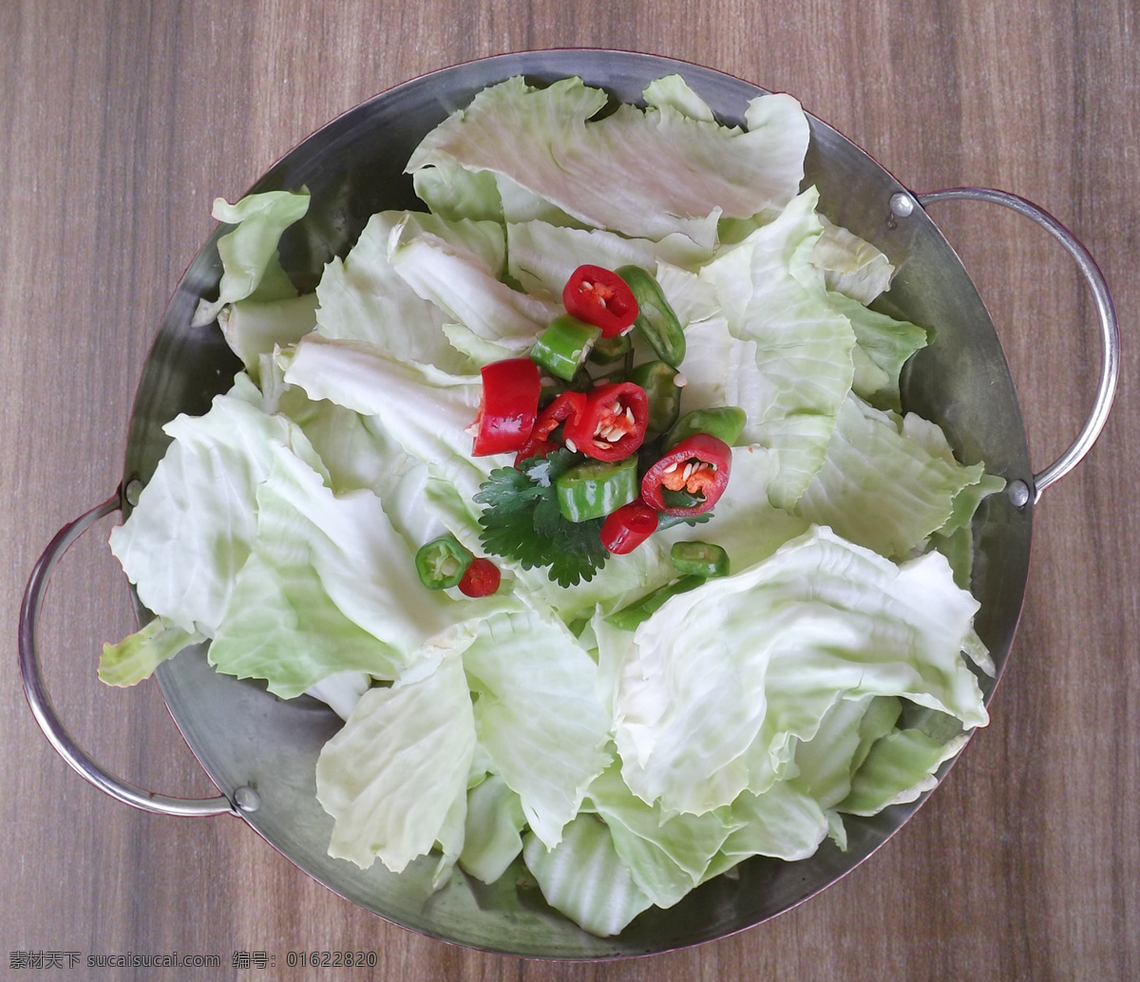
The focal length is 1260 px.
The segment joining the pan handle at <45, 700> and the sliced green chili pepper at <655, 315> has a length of 0.199 meters.
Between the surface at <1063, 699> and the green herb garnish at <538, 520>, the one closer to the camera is the green herb garnish at <538, 520>.
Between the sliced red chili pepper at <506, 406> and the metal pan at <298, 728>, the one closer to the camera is the sliced red chili pepper.
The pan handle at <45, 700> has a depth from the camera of 0.348 meters.
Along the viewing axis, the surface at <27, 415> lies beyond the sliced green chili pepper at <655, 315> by 0.086 meters.
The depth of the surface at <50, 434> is 0.430 meters.
